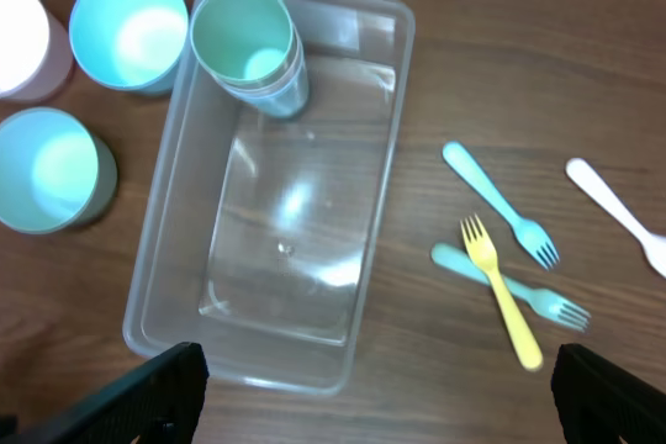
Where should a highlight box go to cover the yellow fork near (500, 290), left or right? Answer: right
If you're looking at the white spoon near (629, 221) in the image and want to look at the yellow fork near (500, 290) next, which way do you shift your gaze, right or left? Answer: left
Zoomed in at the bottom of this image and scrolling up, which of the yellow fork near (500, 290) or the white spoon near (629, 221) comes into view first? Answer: the yellow fork
